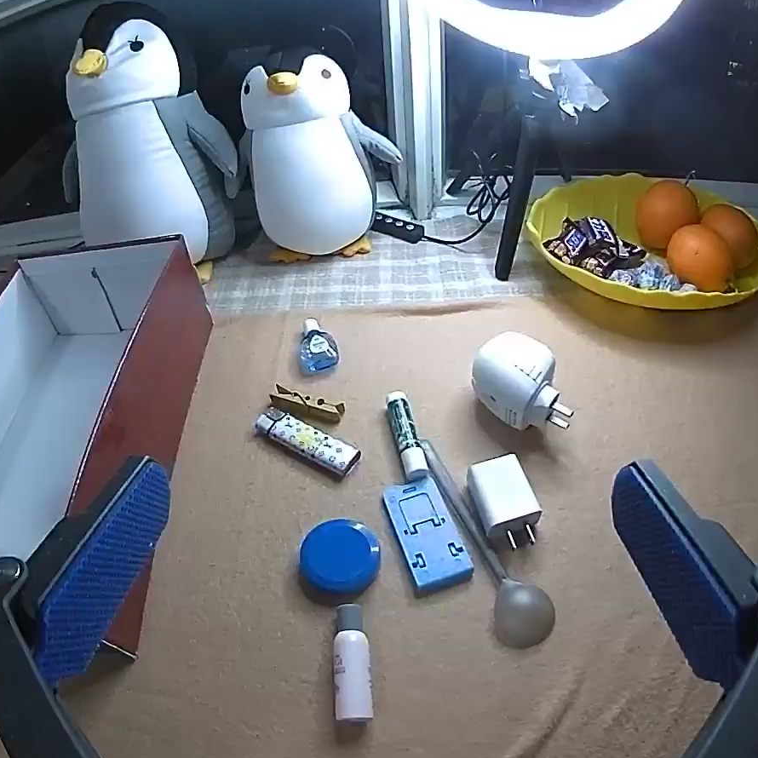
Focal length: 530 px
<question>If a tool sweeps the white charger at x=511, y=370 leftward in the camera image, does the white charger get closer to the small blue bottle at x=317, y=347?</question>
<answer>yes</answer>
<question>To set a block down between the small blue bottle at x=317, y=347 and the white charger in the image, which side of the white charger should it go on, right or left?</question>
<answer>left</answer>
